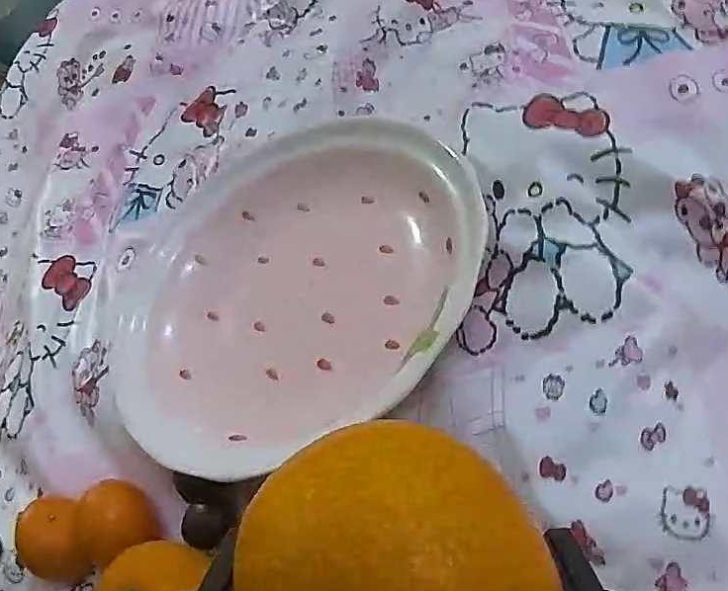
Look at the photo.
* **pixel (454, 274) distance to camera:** 253 mm.
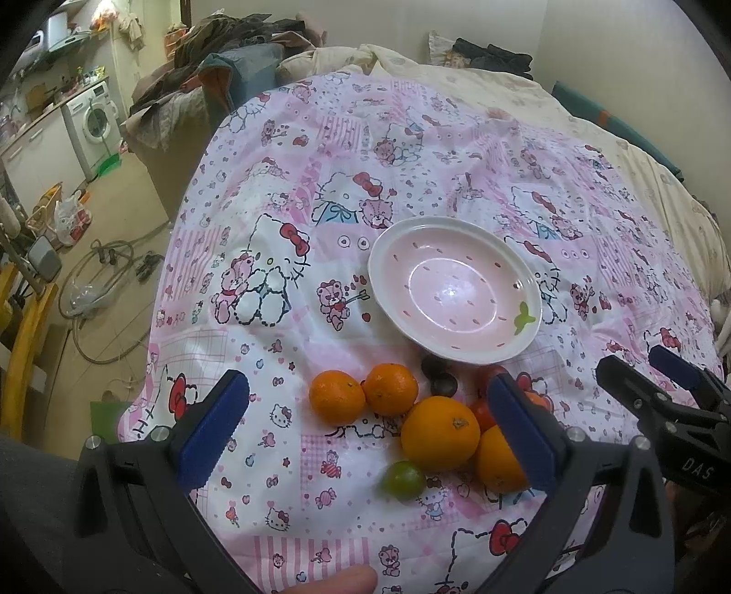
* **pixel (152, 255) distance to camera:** 911 mm.
